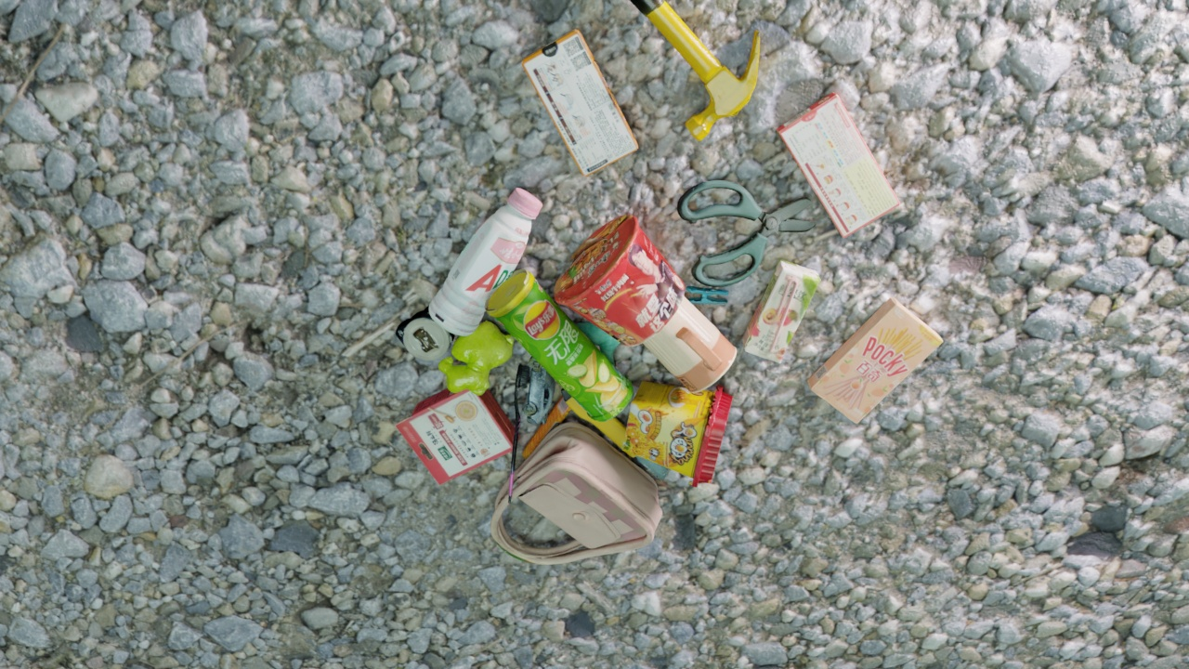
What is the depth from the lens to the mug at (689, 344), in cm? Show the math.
Opposite edges: (668, 320), (723, 376)
True span parallel to the image plane: about 9.8 cm
Span in pixels = sqrt((723 - 668)^2 + (376 - 320)^2) = 78 px
Focal length: about 850 px
Depth = focal length * true span / span in pixels = 850 * 9.8 / 78 = 106.8 cm
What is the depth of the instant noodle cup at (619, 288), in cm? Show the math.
Opposite edges: (583, 241), (652, 335)
True span parallel to the image plane: about 14.2 cm
Span in pixels = sqrt((652 - 583)^2 + (335 - 241)^2) = 117 px
Depth = focal length * true span / span in pixels = 850 * 14.2 / 117 = 103.2 cm
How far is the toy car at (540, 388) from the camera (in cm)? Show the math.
Opposite edges: (542, 366), (536, 425)
True span parallel to the image plane: about 7.8 cm
Span in pixels = sqrt((542 - 536)^2 + (425 - 366)^2) = 59 px
Depth = focal length * true span / span in pixels = 850 * 7.8 / 59 = 112.4 cm
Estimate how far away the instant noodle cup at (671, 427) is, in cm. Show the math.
Opposite edges: (719, 387), (693, 486)
True span parallel to the image plane: about 13.5 cm
Span in pixels = sqrt((719 - 693)^2 + (486 - 387)^2) = 102 px
Depth = focal length * true span / span in pixels = 850 * 13.5 / 102 = 112.5 cm
